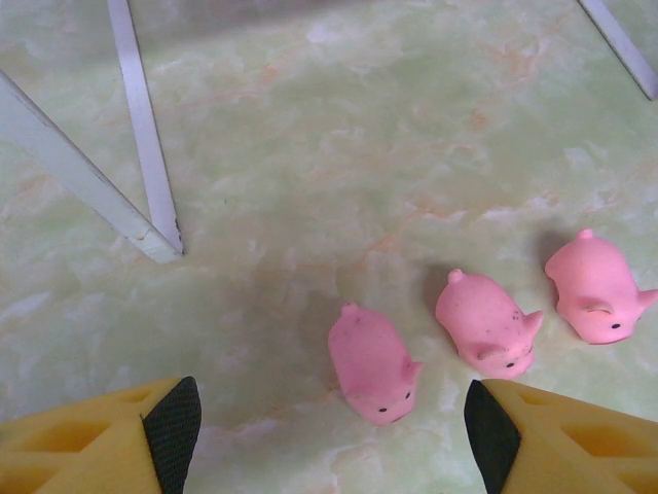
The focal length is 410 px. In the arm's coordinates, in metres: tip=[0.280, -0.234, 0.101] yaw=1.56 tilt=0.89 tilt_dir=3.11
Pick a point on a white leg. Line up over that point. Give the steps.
White leg: at (26, 126)
Going straight down, the gripper lands at: (328, 389)
Gap right in the picture ~ -0.078 m
Gap up in the picture ~ 0.055 m
Picture right, in the arm's axes = (cos(yaw), sin(yaw)) = (cos(1.56), sin(1.56)) = (0.011, 1.000)
Picture up, in the arm's axes = (-sin(yaw), cos(yaw)) = (-1.000, 0.011)
Move = gap right * picture right + gap up * picture up = -0.078 * (0.011, 1.000) + 0.055 * (-1.000, 0.011) = (-0.056, -0.077) m
New position = tip + move = (0.280, -0.234) + (-0.056, -0.077) = (0.224, -0.311) m
Length of the move = sqrt((-0.056)**2 + (-0.077)**2) = 0.095 m
Lined up to begin with (within 0.02 m)? 0.095 >= 0.02, so no
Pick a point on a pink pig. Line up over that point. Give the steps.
Pink pig: at (601, 303)
Going straight down, the gripper lands at: (328, 389)
Gap right in the picture ~ 0.111 m
Gap up in the picture ~ 0.033 m
Picture right, in the arm's axes = (cos(yaw), sin(yaw)) = (cos(1.56), sin(1.56)) = (0.011, 1.000)
Picture up, in the arm's axes = (-sin(yaw), cos(yaw)) = (-1.000, 0.011)
Move = gap right * picture right + gap up * picture up = 0.111 * (0.011, 1.000) + 0.033 * (-1.000, 0.011) = (-0.032, 0.111) m
New position = tip + move = (0.280, -0.234) + (-0.032, 0.111) = (0.248, -0.123) m
Length of the move = sqrt((-0.032)**2 + 0.111**2) = 0.116 m
Lined up to begin with (within 0.02 m)? 0.116 >= 0.02, so no
